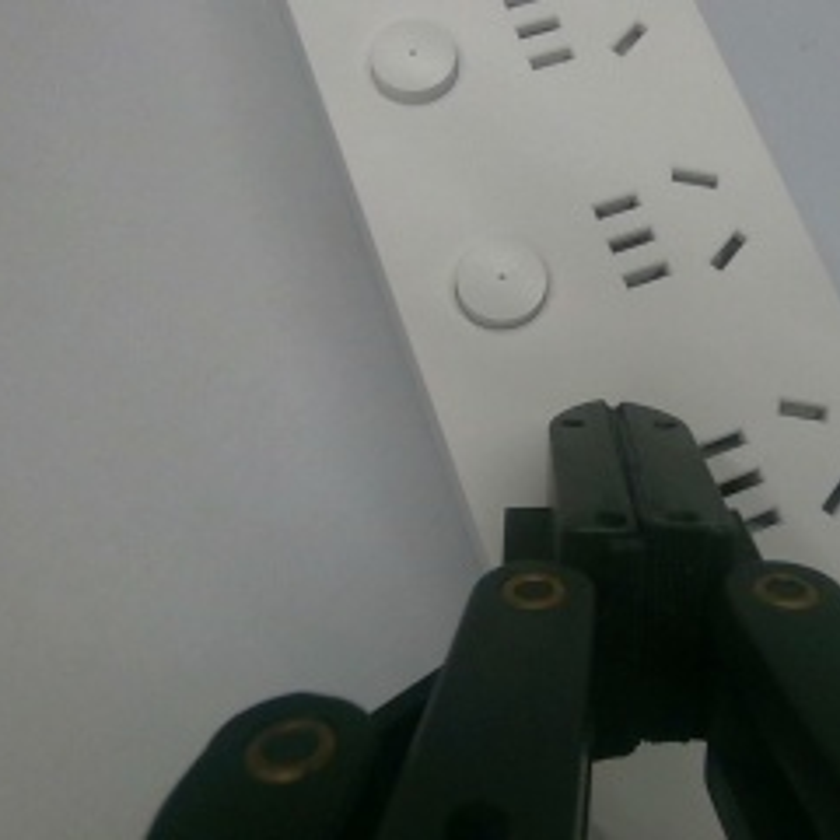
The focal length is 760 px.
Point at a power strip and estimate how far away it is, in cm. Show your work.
Pixel: (607, 274)
Endpoints: (448, 447), (823, 266)
Size in pixels = sqrt((823 - 448)^2 + (447 - 266)^2) = 416 px
True size: about 6.5 cm
Distance = focal length * true size / size in pixels = 760 * 6.5 / 416 = 11.9 cm
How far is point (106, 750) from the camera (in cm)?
12.8
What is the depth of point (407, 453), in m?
0.14
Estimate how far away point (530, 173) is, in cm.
12.1
